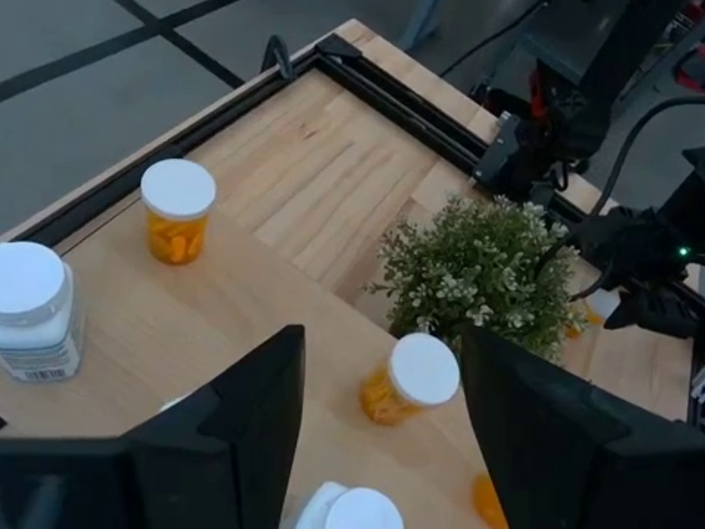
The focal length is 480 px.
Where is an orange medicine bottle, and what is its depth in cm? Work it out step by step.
Pixel: (413, 384)
Edge pixels: (386, 363), (434, 405)
Span in pixels = √((434 − 386)² + (405 − 363)²) = 64 px
True span ≈ 3.7 cm
Depth = focal length × true span / span in pixels = 480 × 3.7 / 64 = 27.8 cm
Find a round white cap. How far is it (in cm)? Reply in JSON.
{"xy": [18, 287], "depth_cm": 22.0}
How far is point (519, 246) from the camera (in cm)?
38.7
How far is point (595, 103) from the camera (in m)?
0.59
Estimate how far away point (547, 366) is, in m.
0.08
